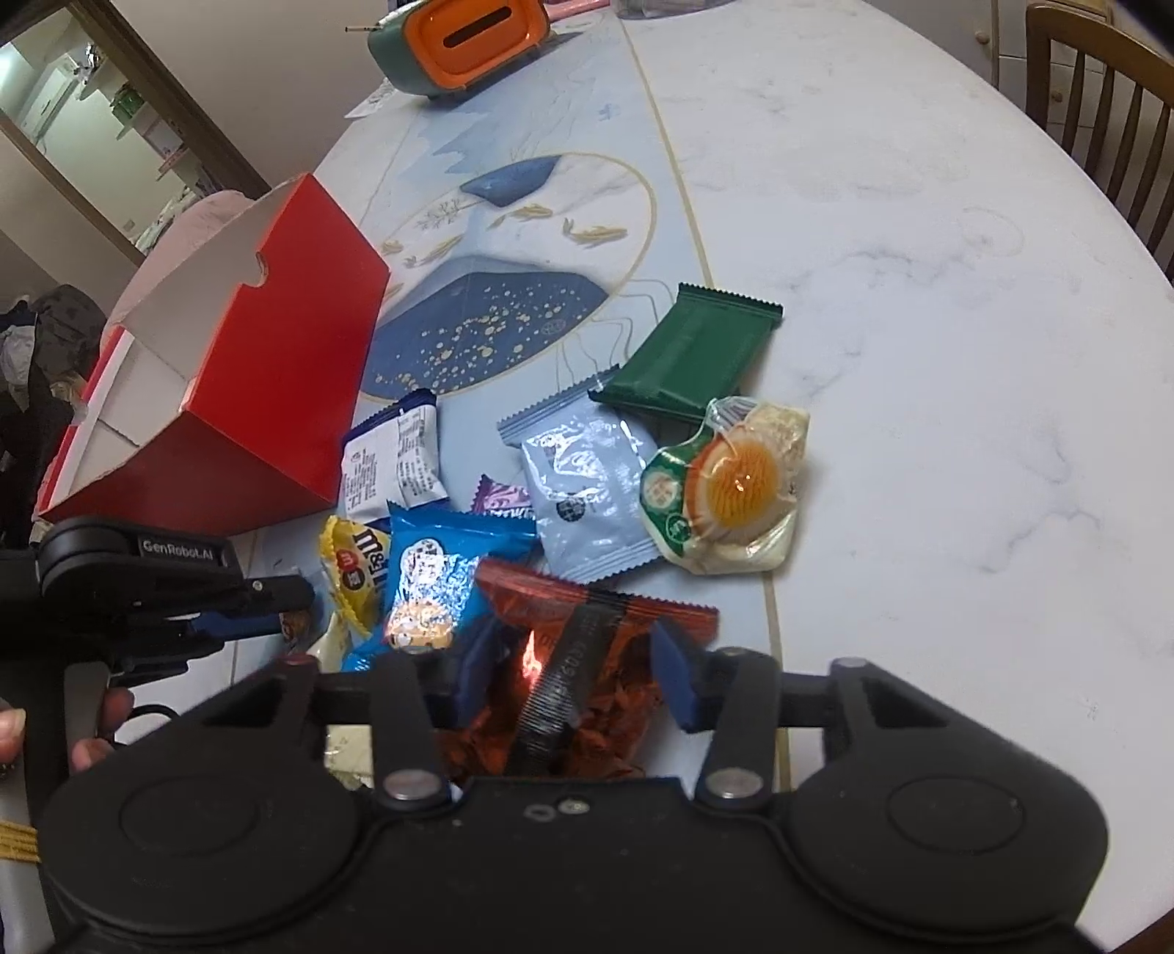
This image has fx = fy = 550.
With the orange foil packet at (572, 704) as the destination, does the box at (221, 392) travel closer to the camera or farther from the camera? -> Closer
The snack packet at (719, 505) stays where it is. Does the box at (221, 392) need to be moved left or right to reach it? -> Right
Toward which side of the frame must the box at (221, 392) be moved to get to the orange foil packet at (572, 704)? Say left or right. -> Right
In the image, going from the orange foil packet at (572, 704) to the box at (221, 392), is the direction up or down? -> Up
In this photo, which way must the orange foil packet at (572, 704) travel vertically to reach the snack packet at (719, 505): up or down? -> Up
